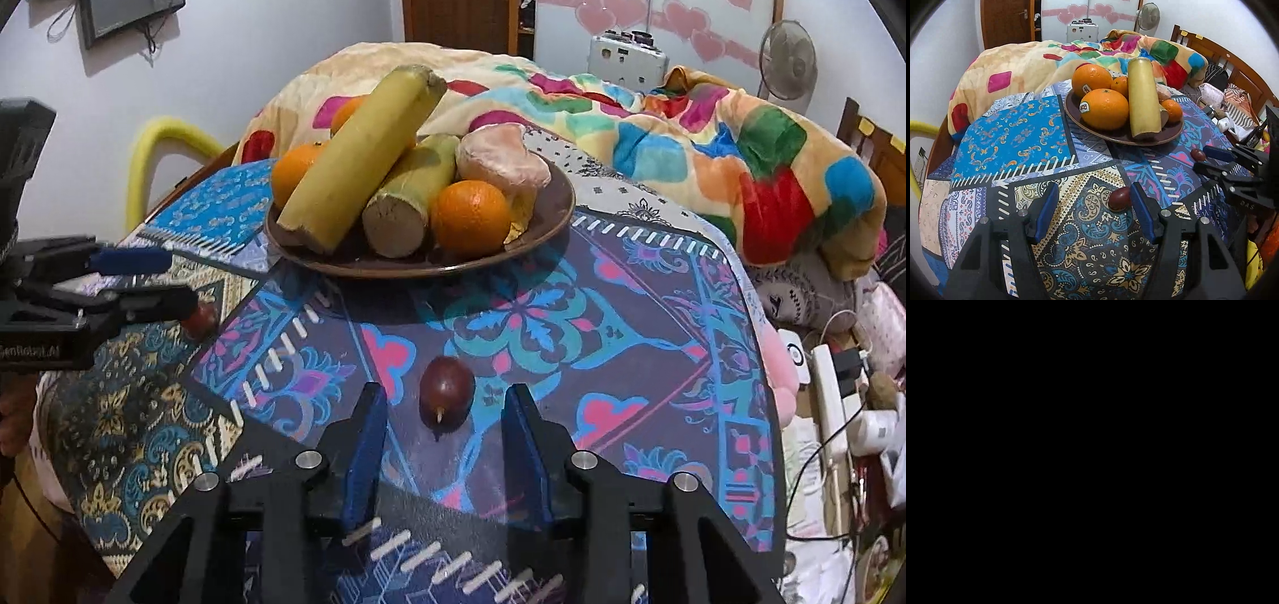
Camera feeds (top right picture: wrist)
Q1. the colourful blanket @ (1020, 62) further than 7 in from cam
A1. Yes

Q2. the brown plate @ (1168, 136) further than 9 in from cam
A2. No

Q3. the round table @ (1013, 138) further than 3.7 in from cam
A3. Yes

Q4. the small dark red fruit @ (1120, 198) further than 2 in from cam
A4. Yes

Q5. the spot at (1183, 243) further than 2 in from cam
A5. Yes

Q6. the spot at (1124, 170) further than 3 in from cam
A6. Yes

